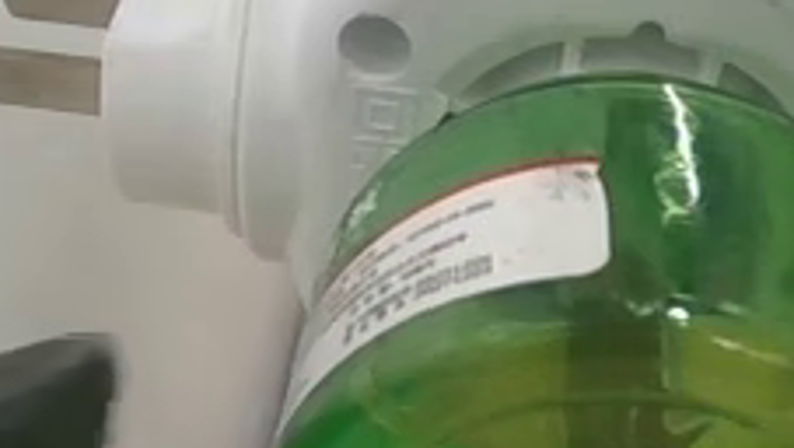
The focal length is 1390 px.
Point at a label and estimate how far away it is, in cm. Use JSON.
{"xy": [445, 253], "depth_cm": 9.2}
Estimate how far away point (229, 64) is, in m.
0.122
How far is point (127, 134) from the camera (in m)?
0.127
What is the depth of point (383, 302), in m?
0.091
